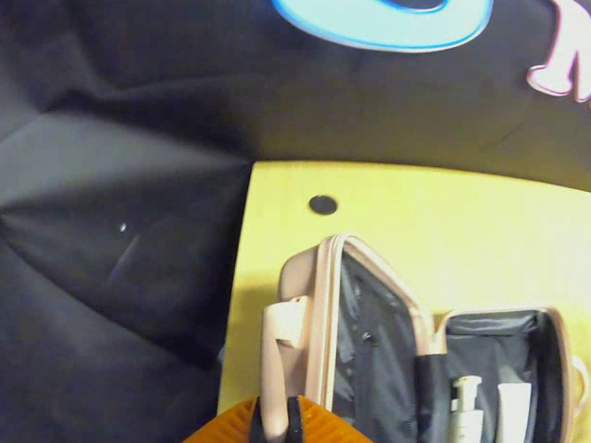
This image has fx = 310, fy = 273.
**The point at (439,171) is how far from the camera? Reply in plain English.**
Seen from the camera, the point at (439,171) lies at a depth of 537 mm.

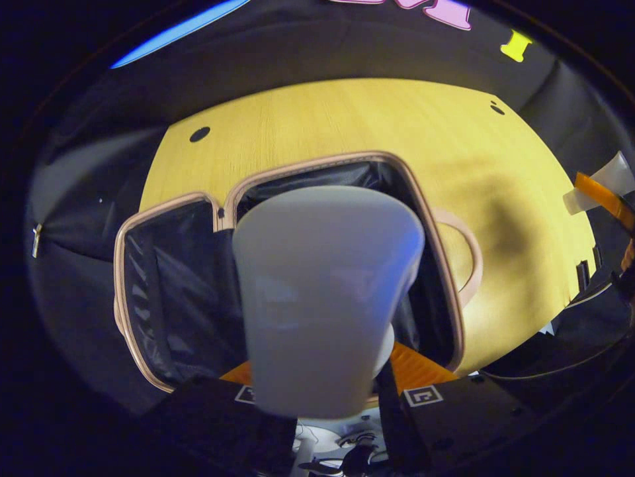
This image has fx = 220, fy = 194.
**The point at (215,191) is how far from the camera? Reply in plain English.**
Seen from the camera, the point at (215,191) lies at a depth of 329 mm.

